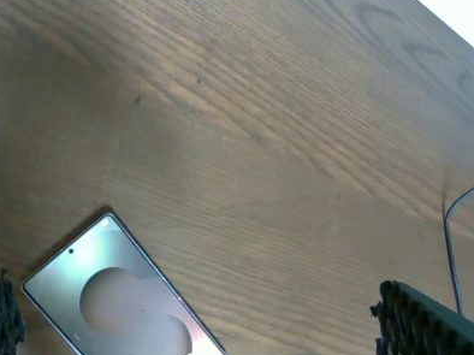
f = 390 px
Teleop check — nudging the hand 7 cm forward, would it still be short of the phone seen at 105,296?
yes
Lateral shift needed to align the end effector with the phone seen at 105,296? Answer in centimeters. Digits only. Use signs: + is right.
-7.6
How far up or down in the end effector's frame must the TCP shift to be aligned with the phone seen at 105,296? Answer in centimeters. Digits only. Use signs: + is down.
14.3
